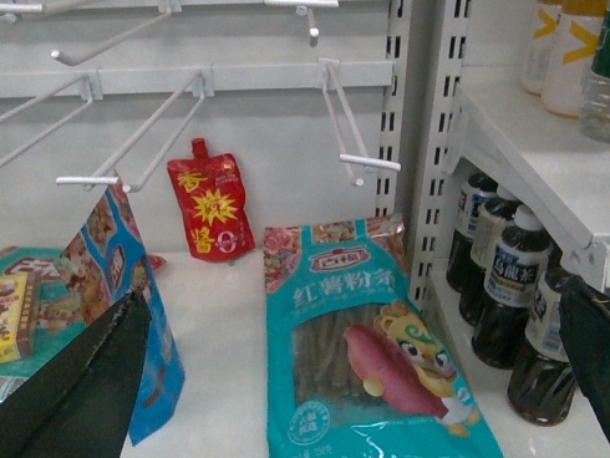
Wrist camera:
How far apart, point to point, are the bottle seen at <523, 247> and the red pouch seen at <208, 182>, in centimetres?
40 centimetres
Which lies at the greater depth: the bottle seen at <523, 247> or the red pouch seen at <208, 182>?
The red pouch
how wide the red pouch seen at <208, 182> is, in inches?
4 inches
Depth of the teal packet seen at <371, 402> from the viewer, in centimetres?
46 centimetres
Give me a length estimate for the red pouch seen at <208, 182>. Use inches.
7 inches
